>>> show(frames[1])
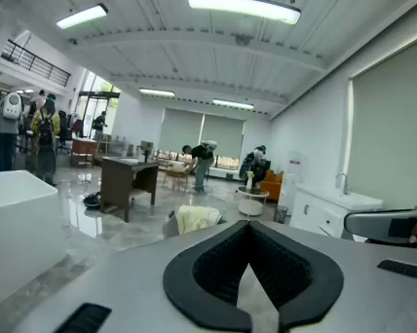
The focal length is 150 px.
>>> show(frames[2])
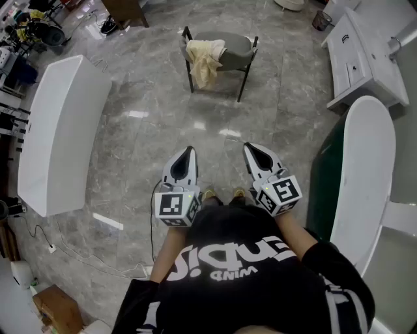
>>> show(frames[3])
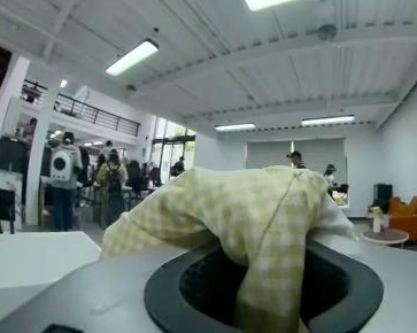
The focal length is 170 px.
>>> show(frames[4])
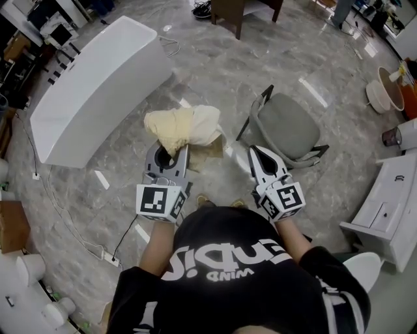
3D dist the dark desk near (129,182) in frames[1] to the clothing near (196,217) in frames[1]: 1.5 m
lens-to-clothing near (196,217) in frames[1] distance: 0.6 m
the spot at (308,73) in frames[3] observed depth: 2.2 m
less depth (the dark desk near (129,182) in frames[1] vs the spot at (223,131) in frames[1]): the dark desk near (129,182) in frames[1]
